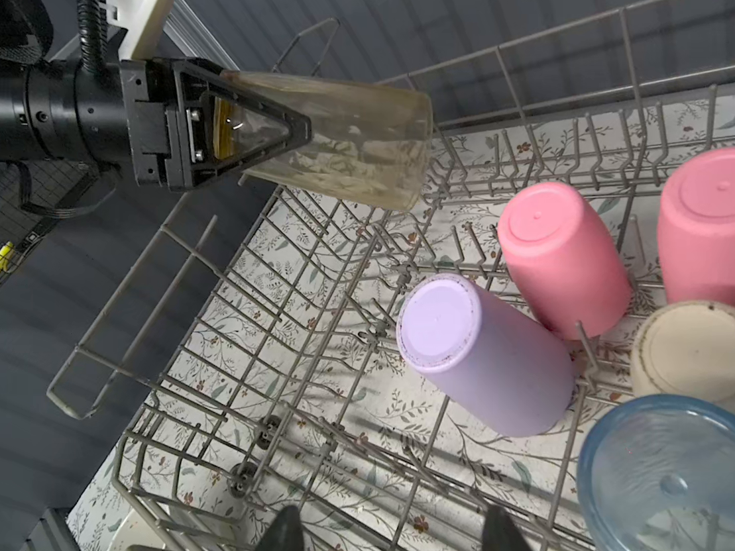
- I need the depth offset of the spot at pixel (633, 446) relative to the blue tumbler @ (687, 541), please.
A: 42 millimeters
B: 25 millimeters
- B: 25 millimeters
- I need the depth offset of the spot at pixel (120, 271) relative to the spot at pixel (352, 99), please.
A: 2542 millimeters
B: 1473 millimeters
C: 853 millimeters
D: 494 millimeters
- D: 494 millimeters
- I need the depth offset of the spot at pixel (335, 54) relative to the spot at pixel (197, 121), please.
A: 456 millimeters
B: 924 millimeters
- A: 456 millimeters
- What's the z-distance of the spot at pixel (733, 509) from the camera?
A: 137 millimeters
B: 26 millimeters
C: 46 millimeters
D: 79 millimeters
- A: 137 millimeters
- 230 millimeters: is the spot at pixel (604, 310) farther than that from the camera?
A: No
B: Yes
- B: Yes
